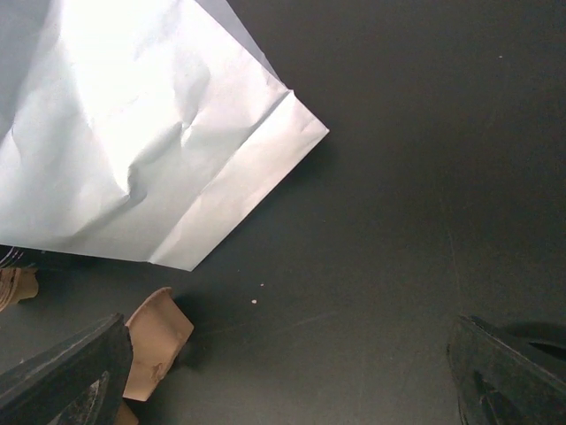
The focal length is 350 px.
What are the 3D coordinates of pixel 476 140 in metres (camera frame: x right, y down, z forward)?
(0.161, -0.060, 0.280)

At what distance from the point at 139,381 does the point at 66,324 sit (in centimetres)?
21.7

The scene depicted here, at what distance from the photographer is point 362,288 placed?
28.7 cm

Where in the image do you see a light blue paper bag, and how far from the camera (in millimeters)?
(133,133), 236 millimeters

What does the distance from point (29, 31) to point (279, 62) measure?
27.6 centimetres

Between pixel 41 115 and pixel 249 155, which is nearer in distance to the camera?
pixel 41 115

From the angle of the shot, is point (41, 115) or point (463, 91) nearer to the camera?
point (41, 115)

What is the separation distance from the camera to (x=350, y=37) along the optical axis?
0.37 metres

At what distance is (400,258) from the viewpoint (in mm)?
280

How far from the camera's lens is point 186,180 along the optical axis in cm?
29.0

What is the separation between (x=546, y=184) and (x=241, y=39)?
0.809ft

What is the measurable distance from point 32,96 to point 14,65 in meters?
0.02

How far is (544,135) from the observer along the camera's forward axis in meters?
0.26

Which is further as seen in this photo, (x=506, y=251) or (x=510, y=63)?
(x=510, y=63)

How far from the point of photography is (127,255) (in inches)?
12.18

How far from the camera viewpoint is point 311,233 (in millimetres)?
323

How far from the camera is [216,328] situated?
0.34 meters

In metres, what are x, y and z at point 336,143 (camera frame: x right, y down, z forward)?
(0.056, -0.068, 0.339)
